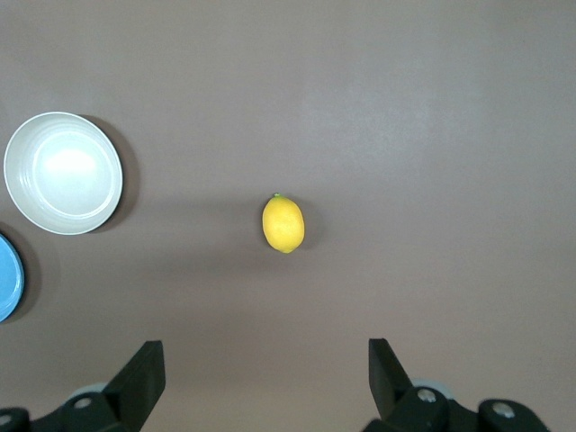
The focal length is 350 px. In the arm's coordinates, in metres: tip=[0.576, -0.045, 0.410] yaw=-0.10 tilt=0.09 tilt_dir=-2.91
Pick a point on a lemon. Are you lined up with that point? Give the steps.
Lemon: pixel (283, 220)
Spot straight below the gripper: (300, 221)
Error right in the picture ≈ -0.025 m
Error up in the picture ≈ 0.002 m
Picture right, in the arm's axes = (cos(yaw), sin(yaw)) = (cos(-0.10), sin(-0.10)) = (0.995, -0.100)
Picture up, in the arm's axes = (-sin(yaw), cos(yaw)) = (0.100, 0.995)
Move = error right * picture right + error up * picture up = -0.025 * (0.995, -0.100) + 0.002 * (0.100, 0.995) = (-0.025, 0.004) m
Goal = tip + move = (0.576, -0.045) + (-0.025, 0.004) = (0.551, -0.041) m
Length of the move = sqrt((-0.025)^2 + 0.004^2) = 0.025 m
Lined up (within 0.02 m)? 0.025 >= 0.02, so no
